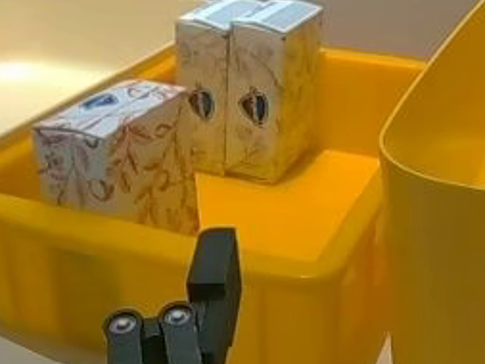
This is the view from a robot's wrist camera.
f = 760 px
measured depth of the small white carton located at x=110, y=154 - 11.5in
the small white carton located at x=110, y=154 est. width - 2.6in
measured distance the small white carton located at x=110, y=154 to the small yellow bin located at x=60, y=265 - 2.2in
